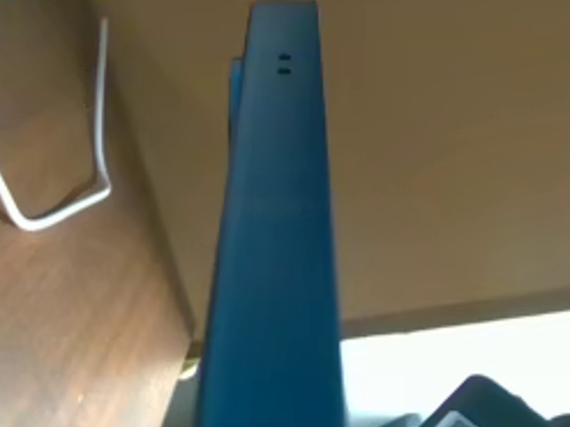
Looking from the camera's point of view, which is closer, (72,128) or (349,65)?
(72,128)

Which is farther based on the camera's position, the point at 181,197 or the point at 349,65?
the point at 181,197

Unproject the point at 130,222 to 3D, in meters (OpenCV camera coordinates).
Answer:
(-0.180, 0.011, 0.877)

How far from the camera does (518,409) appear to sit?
18.5 cm

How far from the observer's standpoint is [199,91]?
2.999 feet

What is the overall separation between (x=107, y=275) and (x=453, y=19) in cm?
47.5

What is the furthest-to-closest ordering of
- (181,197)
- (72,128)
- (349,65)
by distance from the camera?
(181,197) → (349,65) → (72,128)

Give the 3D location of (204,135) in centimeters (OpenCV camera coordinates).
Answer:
(-10.0, -9.6, 93.5)

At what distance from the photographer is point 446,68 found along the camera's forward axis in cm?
86.8

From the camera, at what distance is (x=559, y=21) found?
0.836m

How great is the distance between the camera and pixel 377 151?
2.994 feet

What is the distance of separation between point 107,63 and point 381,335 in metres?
0.490

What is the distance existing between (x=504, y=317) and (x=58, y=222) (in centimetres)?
56.9

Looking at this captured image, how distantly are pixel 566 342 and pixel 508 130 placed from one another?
95.8cm

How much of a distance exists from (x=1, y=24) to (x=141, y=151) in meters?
0.308

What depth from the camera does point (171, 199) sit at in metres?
0.974

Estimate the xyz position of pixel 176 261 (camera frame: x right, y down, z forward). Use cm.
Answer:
(-14.5, 6.5, 100.6)

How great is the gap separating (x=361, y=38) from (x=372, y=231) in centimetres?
24.1

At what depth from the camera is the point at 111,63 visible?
915mm

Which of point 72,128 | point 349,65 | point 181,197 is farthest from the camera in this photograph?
point 181,197

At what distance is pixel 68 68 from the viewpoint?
0.791 metres

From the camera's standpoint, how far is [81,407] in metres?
0.671
